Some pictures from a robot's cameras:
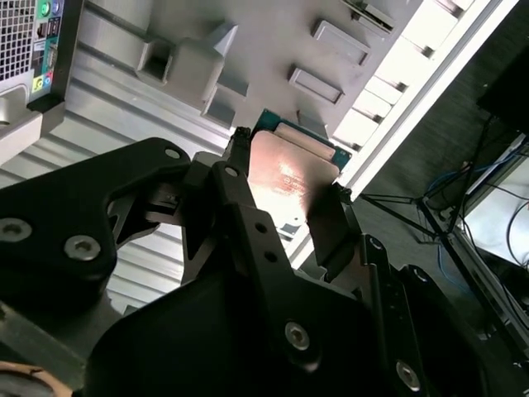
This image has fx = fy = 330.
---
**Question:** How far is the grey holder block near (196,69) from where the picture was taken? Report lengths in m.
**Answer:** around 0.199 meters

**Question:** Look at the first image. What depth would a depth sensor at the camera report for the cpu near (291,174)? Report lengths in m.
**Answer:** around 0.148 meters

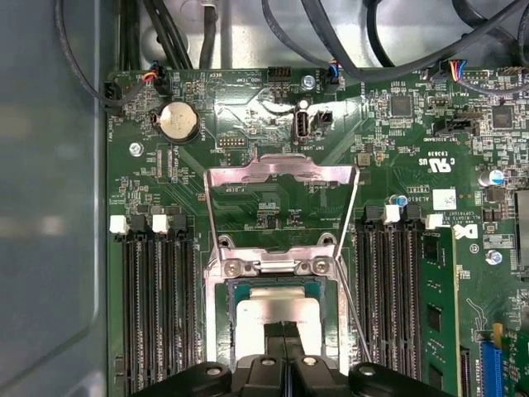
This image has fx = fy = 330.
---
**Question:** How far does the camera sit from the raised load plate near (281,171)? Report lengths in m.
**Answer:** around 0.177 meters

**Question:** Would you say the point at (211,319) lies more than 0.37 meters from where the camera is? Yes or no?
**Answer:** no

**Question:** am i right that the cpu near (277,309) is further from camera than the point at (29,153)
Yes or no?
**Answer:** yes

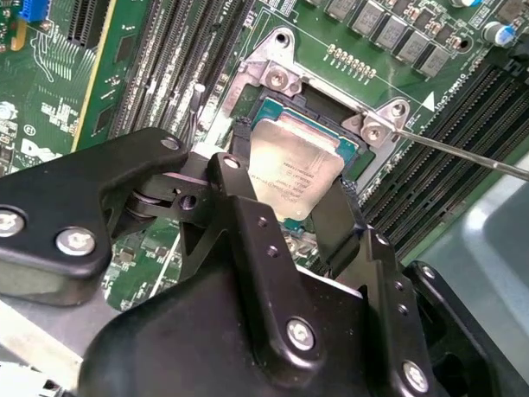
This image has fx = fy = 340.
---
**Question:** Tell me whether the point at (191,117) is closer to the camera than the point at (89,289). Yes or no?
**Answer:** no

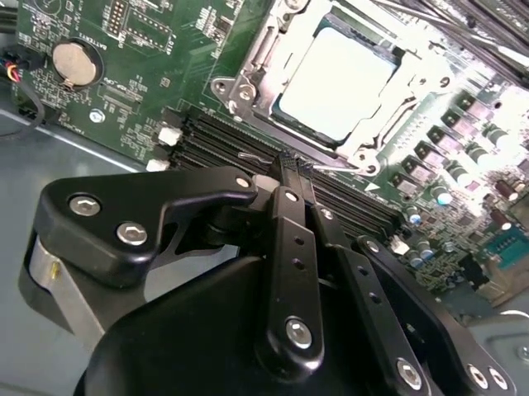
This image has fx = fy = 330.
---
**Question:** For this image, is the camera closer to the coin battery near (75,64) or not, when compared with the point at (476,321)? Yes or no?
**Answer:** yes

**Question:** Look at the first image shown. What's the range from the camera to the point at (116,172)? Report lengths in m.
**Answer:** around 0.085 meters

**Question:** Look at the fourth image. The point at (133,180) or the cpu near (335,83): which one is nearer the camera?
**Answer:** the point at (133,180)

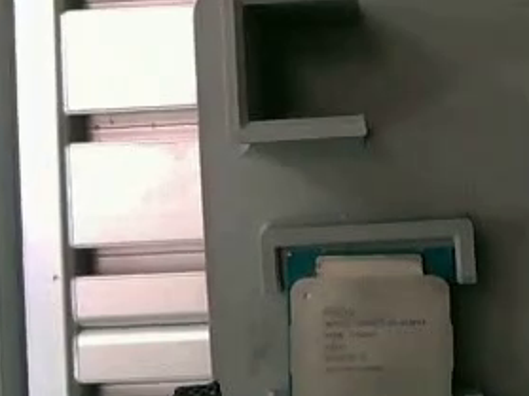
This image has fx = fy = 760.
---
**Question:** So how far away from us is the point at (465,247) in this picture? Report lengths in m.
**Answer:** around 0.202 meters

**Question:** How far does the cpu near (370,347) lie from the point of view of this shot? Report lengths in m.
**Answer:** around 0.203 meters

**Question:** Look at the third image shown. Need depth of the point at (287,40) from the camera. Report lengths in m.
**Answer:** around 0.130 meters

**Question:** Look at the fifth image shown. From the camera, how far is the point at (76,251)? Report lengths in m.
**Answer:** around 0.236 meters

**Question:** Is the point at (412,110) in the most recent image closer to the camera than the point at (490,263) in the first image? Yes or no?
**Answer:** yes

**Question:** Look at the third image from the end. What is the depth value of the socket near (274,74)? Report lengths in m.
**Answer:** around 0.132 meters

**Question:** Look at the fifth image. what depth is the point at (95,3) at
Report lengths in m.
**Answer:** around 0.231 meters

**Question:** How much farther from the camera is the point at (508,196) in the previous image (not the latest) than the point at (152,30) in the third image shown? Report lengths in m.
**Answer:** 0.052 meters

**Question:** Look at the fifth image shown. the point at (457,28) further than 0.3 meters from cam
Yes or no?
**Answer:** no

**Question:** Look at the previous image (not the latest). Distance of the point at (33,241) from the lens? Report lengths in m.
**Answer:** around 0.073 meters

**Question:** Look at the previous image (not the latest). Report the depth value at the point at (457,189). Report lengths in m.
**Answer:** around 0.191 meters

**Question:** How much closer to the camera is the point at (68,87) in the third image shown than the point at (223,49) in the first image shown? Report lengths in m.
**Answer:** 0.143 meters

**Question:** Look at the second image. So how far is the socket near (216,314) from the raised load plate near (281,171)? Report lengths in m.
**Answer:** around 0.083 meters

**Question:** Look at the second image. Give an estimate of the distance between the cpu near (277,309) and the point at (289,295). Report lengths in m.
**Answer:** around 0.009 meters

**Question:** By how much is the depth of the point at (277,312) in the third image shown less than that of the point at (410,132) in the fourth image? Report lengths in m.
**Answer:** 0.109 meters

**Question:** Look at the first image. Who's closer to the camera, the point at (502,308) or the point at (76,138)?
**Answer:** the point at (76,138)

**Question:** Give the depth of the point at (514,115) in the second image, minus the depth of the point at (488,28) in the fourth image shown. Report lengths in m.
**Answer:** 0.041 meters

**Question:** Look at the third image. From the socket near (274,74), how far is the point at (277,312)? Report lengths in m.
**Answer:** around 0.097 meters

